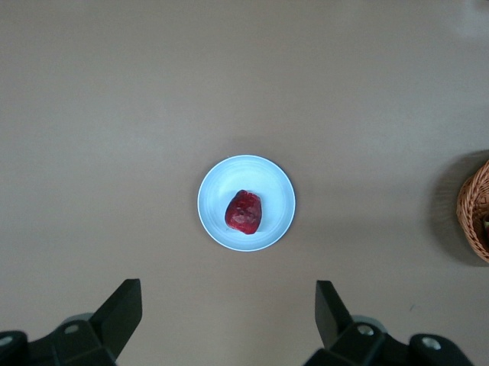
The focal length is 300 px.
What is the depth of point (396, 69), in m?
0.601
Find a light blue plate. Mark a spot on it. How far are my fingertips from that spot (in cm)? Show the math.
Where the fingertips would meet: at (228, 298), depth: about 16.4 cm
Light blue plate: at (252, 173), depth: about 61.4 cm
Ahead = object depth - fingertip depth = 61.4 - 16.4 = 45.0 cm
Right of the fingertips: about 2.2 cm
Down from the fingertips: about -8.9 cm
Straight-line distance = sqrt(ahead^2 + right^2 + down^2) = sqrt(45.0^2 + 2.2^2 + (-8.9)^2) = 45.9 cm
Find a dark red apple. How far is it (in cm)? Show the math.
Location: (243, 211)
Edges: (228, 204), (260, 218)
Size in pixels = sqrt((260 - 228)^2 + (218 - 204)^2) = 35 px
Physical size: about 6.6 cm
Depth = focal length * physical size / size in pixels = 300 * 6.6 / 35 = 56.6 cm
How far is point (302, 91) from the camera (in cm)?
60.7
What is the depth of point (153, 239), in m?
0.640
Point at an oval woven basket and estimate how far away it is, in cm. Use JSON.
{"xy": [472, 202], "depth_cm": 55.3}
